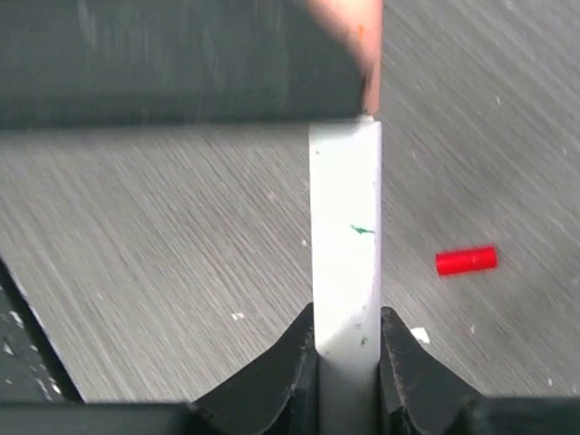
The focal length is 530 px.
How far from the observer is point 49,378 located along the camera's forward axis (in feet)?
1.165

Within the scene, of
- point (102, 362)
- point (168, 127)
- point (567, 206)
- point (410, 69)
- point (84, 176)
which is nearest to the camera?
point (168, 127)

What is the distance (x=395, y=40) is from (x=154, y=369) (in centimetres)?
24.0

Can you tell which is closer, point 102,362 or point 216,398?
point 216,398

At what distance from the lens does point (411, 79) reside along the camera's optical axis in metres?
0.298

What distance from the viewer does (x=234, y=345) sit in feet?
1.016

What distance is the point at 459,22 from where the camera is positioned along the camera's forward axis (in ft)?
0.961

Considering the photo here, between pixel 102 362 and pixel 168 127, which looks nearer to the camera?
pixel 168 127

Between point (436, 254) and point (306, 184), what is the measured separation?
0.285ft

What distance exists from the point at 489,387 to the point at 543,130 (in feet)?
0.443

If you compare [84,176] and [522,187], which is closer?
[522,187]

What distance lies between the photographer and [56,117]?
0.082m

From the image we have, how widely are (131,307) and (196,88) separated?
11.14 inches

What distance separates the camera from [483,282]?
0.262m

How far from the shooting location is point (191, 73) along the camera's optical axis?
82mm

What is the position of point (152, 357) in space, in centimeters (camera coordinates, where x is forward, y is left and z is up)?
(32.9, 8.2, -8.5)

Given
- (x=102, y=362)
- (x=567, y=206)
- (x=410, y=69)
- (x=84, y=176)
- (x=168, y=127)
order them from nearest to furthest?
(x=168, y=127) → (x=567, y=206) → (x=410, y=69) → (x=102, y=362) → (x=84, y=176)

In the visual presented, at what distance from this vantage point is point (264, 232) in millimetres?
316

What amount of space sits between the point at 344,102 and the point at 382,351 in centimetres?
5.0

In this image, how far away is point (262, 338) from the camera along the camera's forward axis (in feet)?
0.996

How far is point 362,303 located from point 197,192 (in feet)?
0.828

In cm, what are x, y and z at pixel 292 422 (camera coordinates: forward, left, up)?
(7.7, 0.0, -3.0)

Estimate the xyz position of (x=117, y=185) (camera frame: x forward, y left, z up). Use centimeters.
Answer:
(36.2, 11.0, 2.0)
